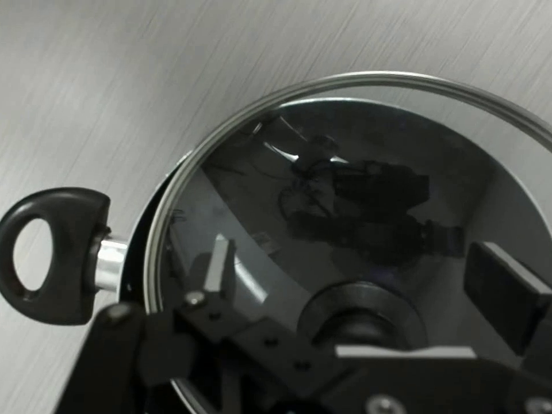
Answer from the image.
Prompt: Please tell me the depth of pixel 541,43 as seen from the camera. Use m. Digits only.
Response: 0.312

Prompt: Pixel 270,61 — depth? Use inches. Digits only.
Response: 12.7

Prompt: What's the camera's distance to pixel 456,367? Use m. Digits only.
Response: 0.094

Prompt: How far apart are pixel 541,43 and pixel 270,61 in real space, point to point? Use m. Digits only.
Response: 0.199

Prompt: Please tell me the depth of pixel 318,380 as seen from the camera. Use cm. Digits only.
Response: 8.1

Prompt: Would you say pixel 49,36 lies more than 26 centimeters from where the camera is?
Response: yes

